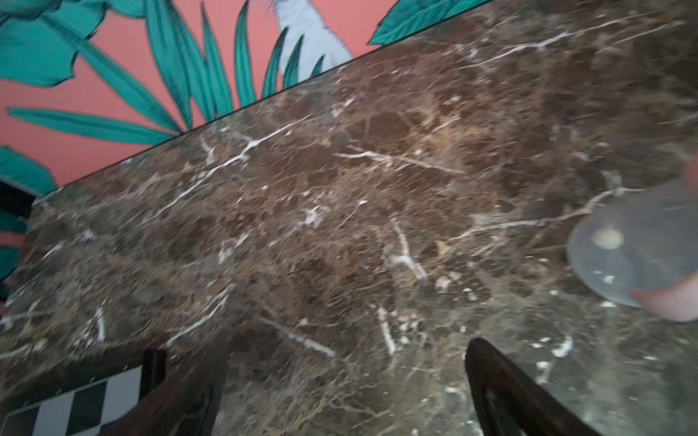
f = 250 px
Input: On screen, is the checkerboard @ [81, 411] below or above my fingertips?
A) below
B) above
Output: A
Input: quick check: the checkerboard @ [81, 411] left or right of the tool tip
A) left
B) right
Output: A
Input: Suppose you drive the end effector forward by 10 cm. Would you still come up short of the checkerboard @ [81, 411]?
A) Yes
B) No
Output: B
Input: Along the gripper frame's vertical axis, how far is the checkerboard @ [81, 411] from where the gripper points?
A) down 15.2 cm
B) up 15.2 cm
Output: A
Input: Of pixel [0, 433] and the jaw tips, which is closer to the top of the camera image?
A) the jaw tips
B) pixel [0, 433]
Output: A
